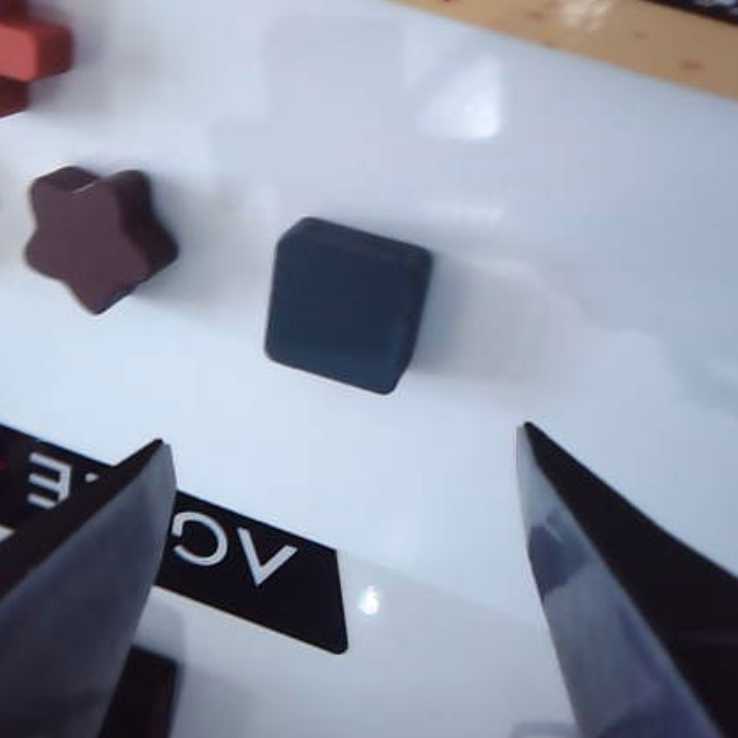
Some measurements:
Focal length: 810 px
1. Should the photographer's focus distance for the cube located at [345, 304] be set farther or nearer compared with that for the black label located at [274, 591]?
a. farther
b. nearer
b
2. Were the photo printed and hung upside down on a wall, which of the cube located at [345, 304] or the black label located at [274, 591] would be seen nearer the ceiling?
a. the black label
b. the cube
a
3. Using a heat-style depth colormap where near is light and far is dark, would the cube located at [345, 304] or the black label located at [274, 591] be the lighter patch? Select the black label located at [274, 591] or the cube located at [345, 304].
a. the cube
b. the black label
a
